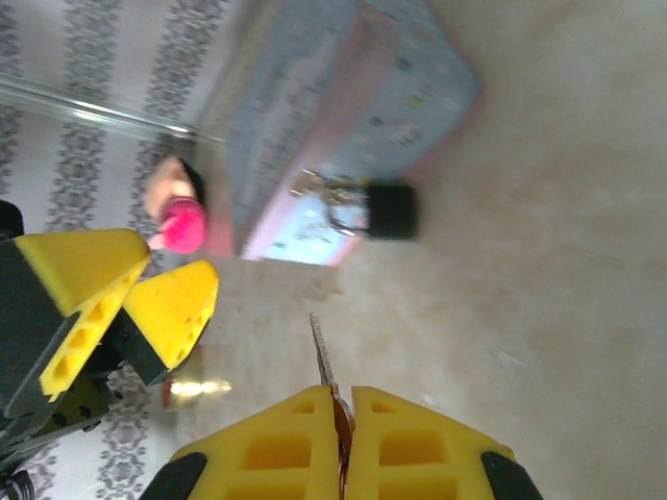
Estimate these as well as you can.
Question: What's the depth to the point at (222, 83)? A rough figure will do.
Answer: 71 centimeters or so.

Question: Tell me the distance from the viewpoint to the point at (225, 35). A rough figure will do.
Answer: 64 centimeters or so.

Question: Find the difference in distance from the camera, the point at (231, 309) versus the point at (482, 297). A rough figure will do.
Answer: That's about 32 centimeters.

Question: How far off is the point at (614, 350) from whoever took this picture? A rough figure will do.
Answer: About 14 centimeters.

